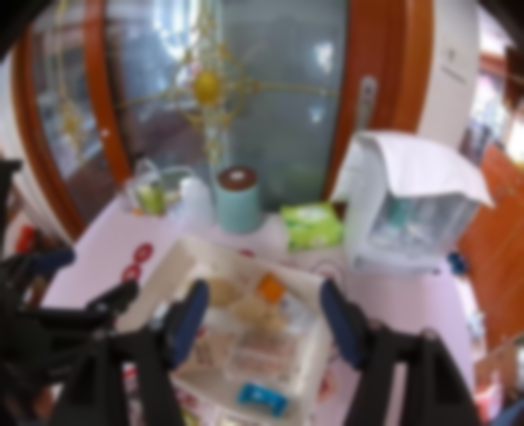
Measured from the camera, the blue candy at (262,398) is twenty-two centimetres away.
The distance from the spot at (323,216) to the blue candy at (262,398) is thirty-eight centimetres.
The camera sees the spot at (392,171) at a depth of twenty-four centimetres.
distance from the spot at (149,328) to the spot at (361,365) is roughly nine centimetres
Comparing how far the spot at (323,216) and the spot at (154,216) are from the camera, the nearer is the spot at (323,216).
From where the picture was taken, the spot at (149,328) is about seven centimetres away.
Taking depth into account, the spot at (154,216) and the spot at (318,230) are forty-four centimetres apart.
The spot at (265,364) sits twenty-five centimetres from the camera.
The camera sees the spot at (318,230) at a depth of forty-four centimetres.
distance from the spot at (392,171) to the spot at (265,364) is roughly thirty-three centimetres
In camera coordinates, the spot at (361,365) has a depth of six centimetres.
